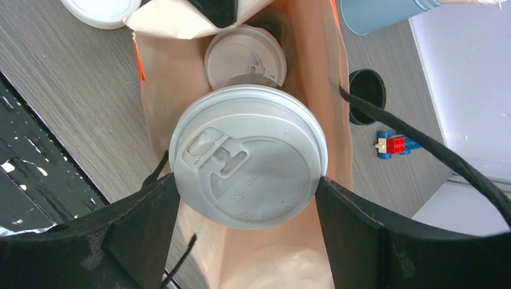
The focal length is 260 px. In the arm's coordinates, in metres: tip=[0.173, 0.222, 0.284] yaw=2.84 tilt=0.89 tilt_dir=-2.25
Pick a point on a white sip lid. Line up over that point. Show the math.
White sip lid: pixel (249, 156)
Going straight down, the gripper lands at: (247, 179)
Gap right in the picture: about -0.005 m
Gap up in the picture: about 0.014 m
Picture right, in the arm's axes = (cos(yaw), sin(yaw)) = (cos(2.84), sin(2.84)) = (-0.955, 0.297)
Picture up, in the arm's axes = (-sin(yaw), cos(yaw)) = (-0.297, -0.955)
Move = gap right * picture right + gap up * picture up = -0.005 * (-0.955, 0.297) + 0.014 * (-0.297, -0.955) = (0.001, -0.015) m
New position = tip + move = (0.173, 0.222) + (0.001, -0.015) = (0.174, 0.207) m
Length of the move = sqrt(0.001^2 + (-0.015)^2) = 0.015 m
Lined up before the move (within 0.02 m)? 0.015 < 0.02, so yes
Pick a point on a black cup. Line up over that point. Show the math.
Black cup: pixel (366, 81)
Going straight down, the gripper lands at: (247, 179)
Gap right in the picture: about 0.303 m
Gap up in the picture: about 0.111 m
Picture right, in the arm's axes = (cos(yaw), sin(yaw)) = (cos(2.84), sin(2.84)) = (-0.955, 0.297)
Picture up, in the arm's axes = (-sin(yaw), cos(yaw)) = (-0.297, -0.955)
Move = gap right * picture right + gap up * picture up = 0.303 * (-0.955, 0.297) + 0.111 * (-0.297, -0.955) = (-0.322, -0.016) m
New position = tip + move = (0.173, 0.222) + (-0.322, -0.016) = (-0.149, 0.206) m
Length of the move = sqrt((-0.322)^2 + (-0.016)^2) = 0.322 m
Lined up before the move (within 0.02 m)? 0.322 >= 0.02, so no
